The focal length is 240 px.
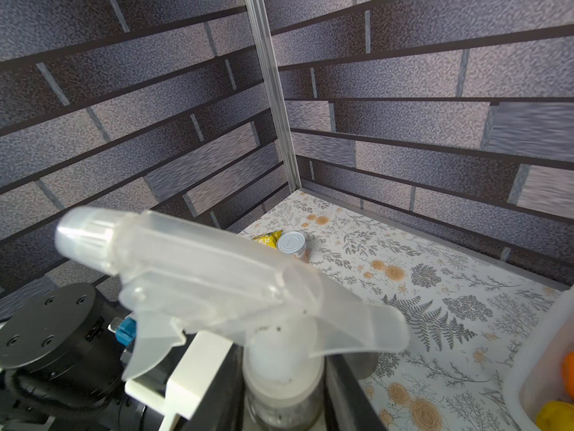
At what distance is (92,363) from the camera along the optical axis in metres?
0.154

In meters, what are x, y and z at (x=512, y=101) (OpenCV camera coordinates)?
(0.372, -0.176, 0.408)

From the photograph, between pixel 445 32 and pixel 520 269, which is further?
pixel 520 269

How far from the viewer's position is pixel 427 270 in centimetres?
53.6

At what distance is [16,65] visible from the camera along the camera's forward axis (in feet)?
1.370

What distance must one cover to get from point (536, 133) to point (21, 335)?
661mm

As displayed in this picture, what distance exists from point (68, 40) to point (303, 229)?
25.44 inches

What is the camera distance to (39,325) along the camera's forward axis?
0.149 metres

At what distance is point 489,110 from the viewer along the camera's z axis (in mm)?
435

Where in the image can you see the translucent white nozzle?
(217, 276)

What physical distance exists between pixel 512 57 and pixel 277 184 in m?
0.676

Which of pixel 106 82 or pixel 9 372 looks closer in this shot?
pixel 9 372

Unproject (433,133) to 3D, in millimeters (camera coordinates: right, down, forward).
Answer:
(309, -161, 519)

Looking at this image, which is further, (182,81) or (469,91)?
(182,81)

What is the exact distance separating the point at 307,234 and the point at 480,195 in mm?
404

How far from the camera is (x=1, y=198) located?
1.484 ft

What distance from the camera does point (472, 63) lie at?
420 mm

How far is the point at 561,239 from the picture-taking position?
1.468 feet
